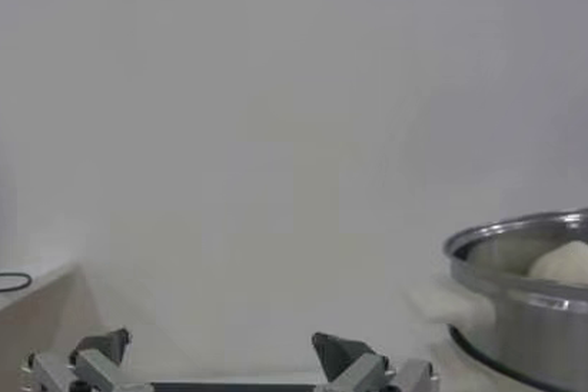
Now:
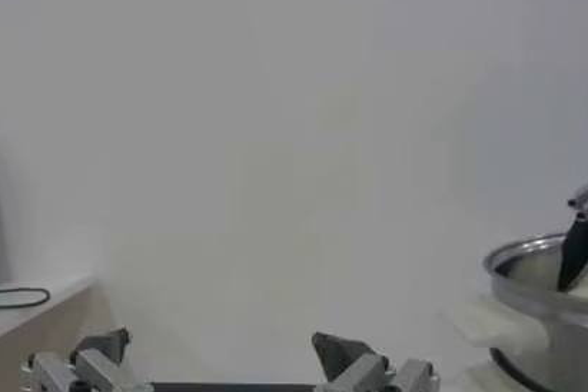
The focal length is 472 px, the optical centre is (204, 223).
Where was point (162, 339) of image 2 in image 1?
[143, 323]
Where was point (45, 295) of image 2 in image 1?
[26, 280]
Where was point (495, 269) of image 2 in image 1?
[454, 253]
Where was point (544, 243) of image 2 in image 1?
[500, 228]
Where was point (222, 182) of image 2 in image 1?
[201, 169]
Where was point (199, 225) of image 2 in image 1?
[179, 211]
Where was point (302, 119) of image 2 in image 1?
[279, 107]
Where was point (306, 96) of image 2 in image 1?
[283, 85]
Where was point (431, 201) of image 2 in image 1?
[402, 187]
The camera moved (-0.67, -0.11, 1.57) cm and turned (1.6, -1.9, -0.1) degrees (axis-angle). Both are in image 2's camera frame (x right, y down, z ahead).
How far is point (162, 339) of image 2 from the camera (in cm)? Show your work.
Match in image 1: (143, 323)
Lens distortion: small
Corrected for the turn = (143, 323) rotated by (-1.6, 1.9, 0.1) degrees = (158, 336)
Parallax in x = 158 - 162 = -4 px, too small to triangulate
Depth ≈ 72.8 cm
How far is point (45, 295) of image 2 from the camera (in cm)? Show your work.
Match in image 1: (26, 280)
Lens distortion: small
Corrected for the turn = (26, 280) rotated by (-1.6, 1.9, 0.1) degrees = (43, 292)
Parallax in y = 292 - 295 = -3 px, too small to triangulate
Depth ≈ 60.0 cm
